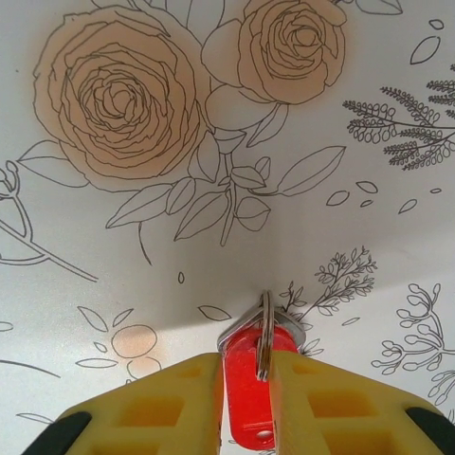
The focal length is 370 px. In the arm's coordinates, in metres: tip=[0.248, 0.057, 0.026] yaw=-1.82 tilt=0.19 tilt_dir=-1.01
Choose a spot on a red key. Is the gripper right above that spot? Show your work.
Red key: at (247, 398)
Spot straight below the gripper: (239, 336)
Offset right in the image ≈ 0.003 m
Offset up in the image ≈ -0.023 m
Image right, in the arm's axes = (cos(yaw), sin(yaw)) = (cos(-1.82), sin(-1.82)) = (-0.247, -0.969)
Image up, in the arm's axes = (-sin(yaw), cos(yaw)) = (0.969, -0.247)
Move = offset right · image right + offset up · image up = 0.003 · (-0.247, -0.969) + (-0.023) · (0.969, -0.247) = (-0.023, 0.003) m
Goal = tip + move = (0.248, 0.057) + (-0.023, 0.003) = (0.225, 0.060) m
Distance to move = √((-0.023)² + 0.003²) = 0.023 m
Lined up (within 0.02 m)? 0.023 ≥ 0.02, so no
